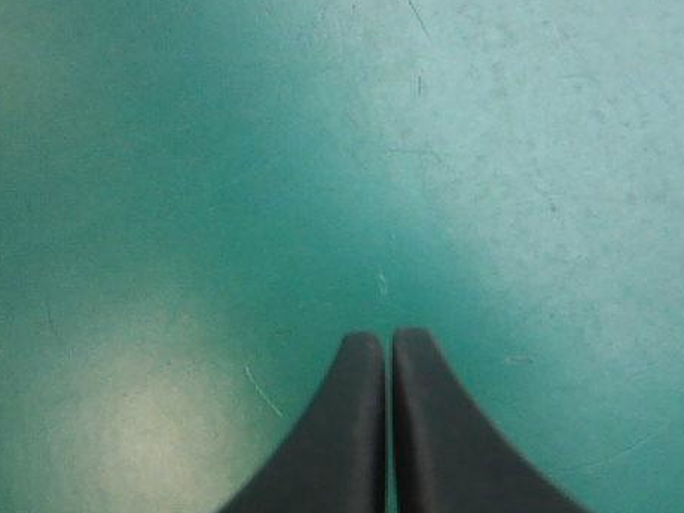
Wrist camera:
Between the surface at x=341, y=415 and the surface at x=54, y=268, the one that comes first in depth is the surface at x=341, y=415.
